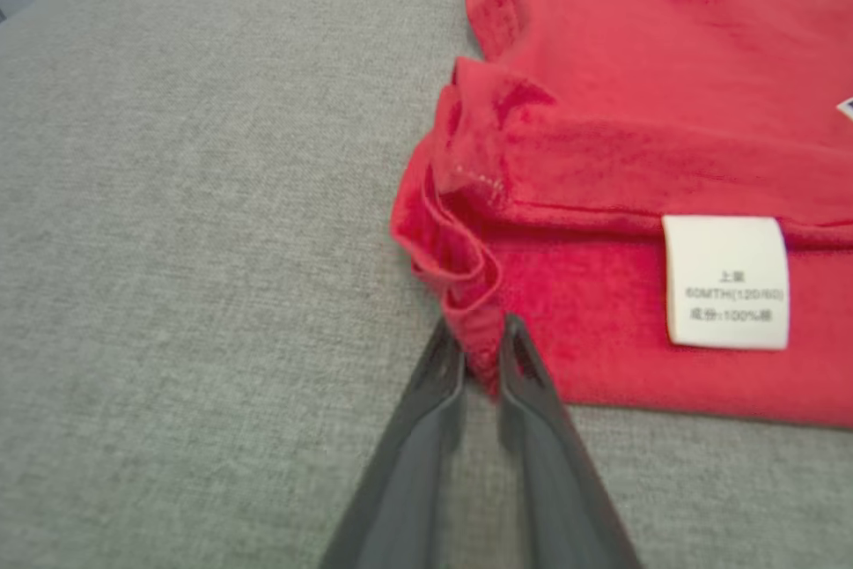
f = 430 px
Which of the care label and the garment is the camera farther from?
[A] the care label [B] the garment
B
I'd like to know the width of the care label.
2.7 centimetres.
